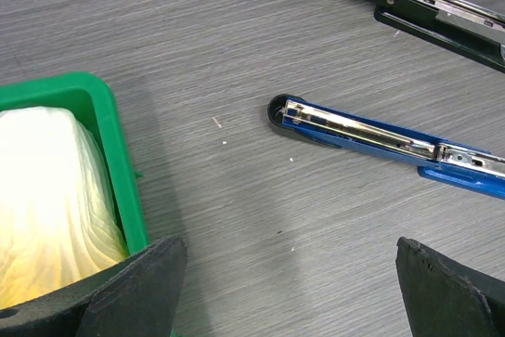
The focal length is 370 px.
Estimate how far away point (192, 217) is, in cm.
28.4
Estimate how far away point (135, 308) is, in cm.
10.2
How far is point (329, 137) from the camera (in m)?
0.285
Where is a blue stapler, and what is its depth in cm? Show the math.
Pixel: (442, 160)
Opposite edges: (423, 177), (435, 137)
Size in pixels = √((435 - 423)² + (177 - 137)²) = 42 px
Actual size ≈ 3.6 cm
Depth = focal length · actual size / size in pixels = 370 · 3.6 / 42 = 31.7 cm
